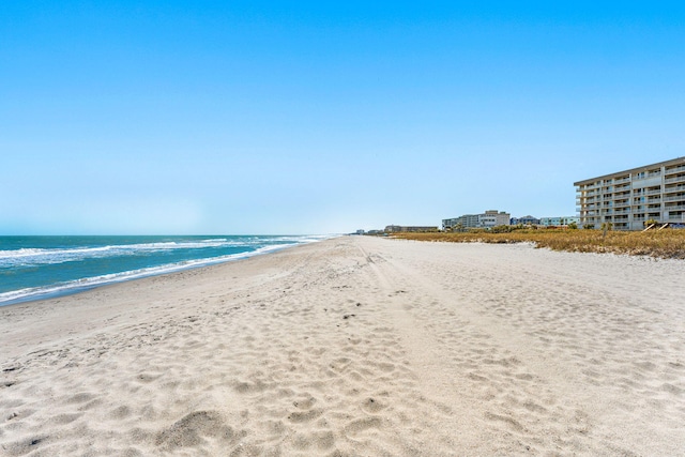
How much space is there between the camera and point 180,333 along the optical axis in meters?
6.74

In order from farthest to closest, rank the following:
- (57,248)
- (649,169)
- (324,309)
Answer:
1. (649,169)
2. (57,248)
3. (324,309)

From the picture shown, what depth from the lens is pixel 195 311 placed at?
29.1ft

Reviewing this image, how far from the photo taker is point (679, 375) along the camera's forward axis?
14.0 feet

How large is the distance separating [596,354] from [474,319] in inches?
90.7

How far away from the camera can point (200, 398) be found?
387 centimetres

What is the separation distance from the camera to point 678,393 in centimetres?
381

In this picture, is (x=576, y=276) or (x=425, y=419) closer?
(x=425, y=419)

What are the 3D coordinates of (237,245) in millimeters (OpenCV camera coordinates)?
(-21573, 3504, 64312)

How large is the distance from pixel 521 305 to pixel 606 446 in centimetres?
576

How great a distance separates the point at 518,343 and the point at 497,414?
2.58 meters

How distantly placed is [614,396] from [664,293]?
812 centimetres

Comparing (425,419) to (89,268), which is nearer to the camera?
(425,419)

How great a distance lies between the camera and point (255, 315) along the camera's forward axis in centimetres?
799

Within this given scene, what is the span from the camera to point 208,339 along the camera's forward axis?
6160 millimetres

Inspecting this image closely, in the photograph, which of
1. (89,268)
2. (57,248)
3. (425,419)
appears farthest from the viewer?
(57,248)

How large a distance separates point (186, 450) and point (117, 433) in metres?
0.91

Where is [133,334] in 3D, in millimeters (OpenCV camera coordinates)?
(-4627, 2343, 6949)

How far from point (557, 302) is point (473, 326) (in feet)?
12.0

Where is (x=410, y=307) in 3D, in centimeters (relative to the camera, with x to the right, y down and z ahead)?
(177, 206, 818)

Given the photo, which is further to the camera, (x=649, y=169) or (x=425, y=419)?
(x=649, y=169)

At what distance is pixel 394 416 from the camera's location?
342cm

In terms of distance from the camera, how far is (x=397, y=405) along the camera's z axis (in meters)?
3.65
